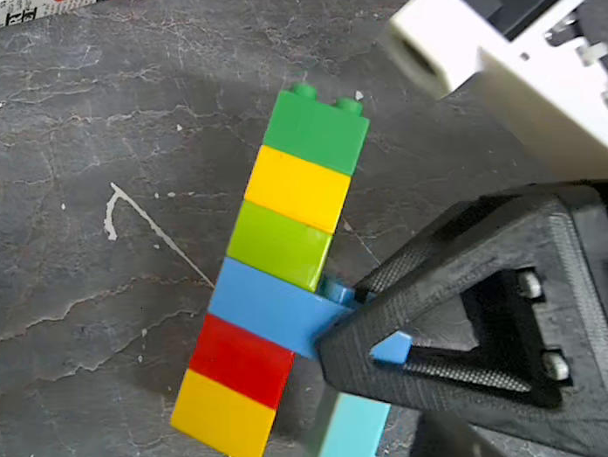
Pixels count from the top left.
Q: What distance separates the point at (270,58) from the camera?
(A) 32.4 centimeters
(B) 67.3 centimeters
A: A
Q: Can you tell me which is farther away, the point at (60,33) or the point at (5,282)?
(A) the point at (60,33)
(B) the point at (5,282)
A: A
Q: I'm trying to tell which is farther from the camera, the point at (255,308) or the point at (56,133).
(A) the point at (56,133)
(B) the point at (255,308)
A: A
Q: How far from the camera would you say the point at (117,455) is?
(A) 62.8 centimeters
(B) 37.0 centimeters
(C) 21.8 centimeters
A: C
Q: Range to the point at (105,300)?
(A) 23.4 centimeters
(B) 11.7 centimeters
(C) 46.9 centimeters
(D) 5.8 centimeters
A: A
